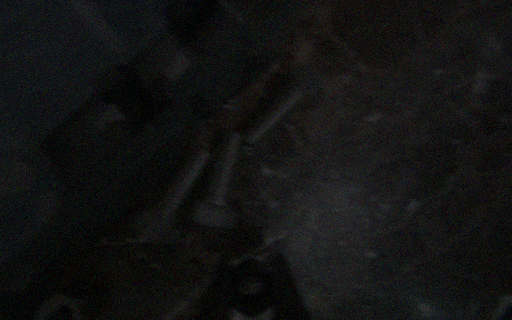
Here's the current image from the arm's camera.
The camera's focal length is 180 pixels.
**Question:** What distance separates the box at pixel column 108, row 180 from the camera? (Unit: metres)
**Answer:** ~0.066 meters

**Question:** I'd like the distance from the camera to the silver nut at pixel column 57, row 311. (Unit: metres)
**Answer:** ~0.099 meters

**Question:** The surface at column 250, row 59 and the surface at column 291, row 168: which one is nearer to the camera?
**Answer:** the surface at column 250, row 59

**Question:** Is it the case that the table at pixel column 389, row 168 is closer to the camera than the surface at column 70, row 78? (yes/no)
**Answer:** no

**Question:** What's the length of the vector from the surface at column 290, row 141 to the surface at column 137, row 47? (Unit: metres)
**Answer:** ~0.108 meters

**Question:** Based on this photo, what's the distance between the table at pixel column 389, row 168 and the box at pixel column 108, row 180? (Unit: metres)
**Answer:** ~0.153 meters

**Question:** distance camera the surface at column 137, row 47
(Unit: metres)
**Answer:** ~0.111 meters

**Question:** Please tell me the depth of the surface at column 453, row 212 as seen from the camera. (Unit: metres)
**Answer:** ~0.126 meters

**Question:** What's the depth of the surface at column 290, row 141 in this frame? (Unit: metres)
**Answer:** ~0.121 meters

